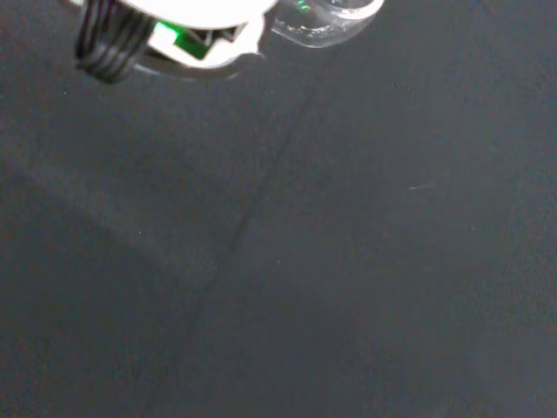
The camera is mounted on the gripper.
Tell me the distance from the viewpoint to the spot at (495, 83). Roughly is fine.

approx. 53 centimetres

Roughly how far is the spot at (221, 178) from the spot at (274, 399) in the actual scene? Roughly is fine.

approx. 14 centimetres

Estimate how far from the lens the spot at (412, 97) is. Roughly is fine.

approx. 46 centimetres

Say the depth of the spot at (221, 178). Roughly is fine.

approx. 34 centimetres

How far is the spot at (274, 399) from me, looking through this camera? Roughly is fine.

approx. 33 centimetres

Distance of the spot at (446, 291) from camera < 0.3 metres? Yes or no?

no

